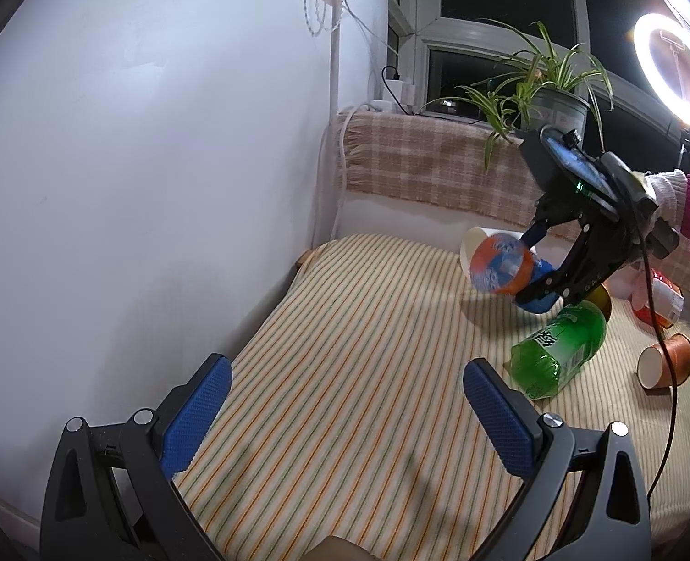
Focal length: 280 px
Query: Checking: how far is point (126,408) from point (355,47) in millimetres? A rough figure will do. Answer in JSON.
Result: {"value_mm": 603}
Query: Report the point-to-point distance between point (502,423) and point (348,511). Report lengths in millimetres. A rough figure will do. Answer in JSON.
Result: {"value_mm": 129}
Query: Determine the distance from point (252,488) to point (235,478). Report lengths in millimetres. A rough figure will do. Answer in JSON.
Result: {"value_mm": 14}
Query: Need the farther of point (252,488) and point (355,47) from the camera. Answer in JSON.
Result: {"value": "point (355,47)"}
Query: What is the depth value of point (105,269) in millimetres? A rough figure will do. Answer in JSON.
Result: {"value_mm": 148}
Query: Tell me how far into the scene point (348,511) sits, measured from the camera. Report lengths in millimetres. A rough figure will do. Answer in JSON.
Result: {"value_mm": 136}
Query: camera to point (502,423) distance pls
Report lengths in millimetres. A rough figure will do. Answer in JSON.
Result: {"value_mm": 72}
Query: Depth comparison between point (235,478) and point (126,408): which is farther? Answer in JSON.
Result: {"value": "point (126,408)"}
